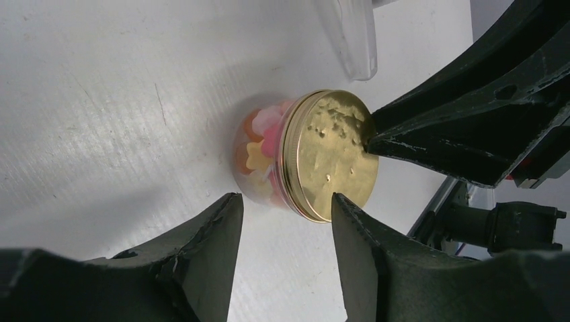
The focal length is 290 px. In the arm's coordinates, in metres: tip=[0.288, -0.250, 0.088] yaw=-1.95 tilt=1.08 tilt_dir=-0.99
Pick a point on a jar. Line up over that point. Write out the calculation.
Jar: pixel (302, 159)
Where the gripper would land: (213, 186)
Error right in the picture ≈ 0.014 m
Error up in the picture ≈ 0.019 m
Picture right, in the arm's axes = (cos(yaw), sin(yaw)) = (cos(-1.95), sin(-1.95)) = (-0.370, -0.929)
Picture up, in the arm's axes = (-sin(yaw), cos(yaw)) = (0.929, -0.370)
Move = error right × picture right + error up × picture up = 0.014 × (-0.370, -0.929) + 0.019 × (0.929, -0.370) = (0.012, -0.020) m
Goal = tip + move = (0.288, -0.250) + (0.012, -0.020) = (0.300, -0.270) m
Distance to move = √(0.012² + (-0.020)²) = 0.023 m
Lined up before moving (within 0.02 m)? 0.023 ≥ 0.02, so no
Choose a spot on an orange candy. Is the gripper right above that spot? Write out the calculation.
Orange candy: pixel (256, 137)
Where the gripper would land: (213, 186)
Error right in the picture ≈ 0.013 m
Error up in the picture ≈ 0.031 m
Picture right, in the arm's axes = (cos(yaw), sin(yaw)) = (cos(-1.95), sin(-1.95)) = (-0.370, -0.929)
Picture up, in the arm's axes = (-sin(yaw), cos(yaw)) = (0.929, -0.370)
Move = error right × picture right + error up × picture up = 0.013 × (-0.370, -0.929) + 0.031 × (0.929, -0.370) = (0.024, -0.024) m
Goal = tip + move = (0.288, -0.250) + (0.024, -0.024) = (0.312, -0.274) m
Distance to move = √(0.024² + (-0.024)²) = 0.034 m
Lined up (within 0.02 m)? 0.034 ≥ 0.02, so no
